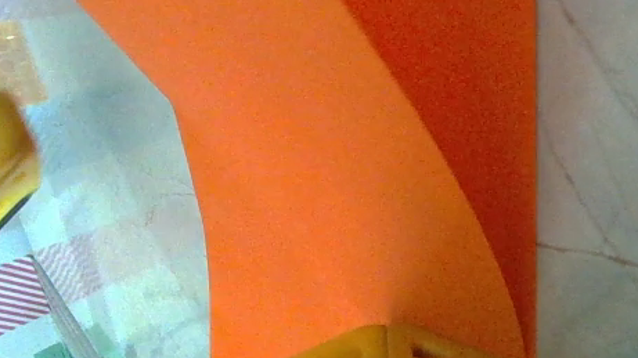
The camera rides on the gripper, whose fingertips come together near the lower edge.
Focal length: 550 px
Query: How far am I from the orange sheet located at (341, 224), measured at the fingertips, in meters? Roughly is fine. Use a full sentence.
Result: Measured at the fingertips, my distance to the orange sheet located at (341, 224) is 0.03 m.
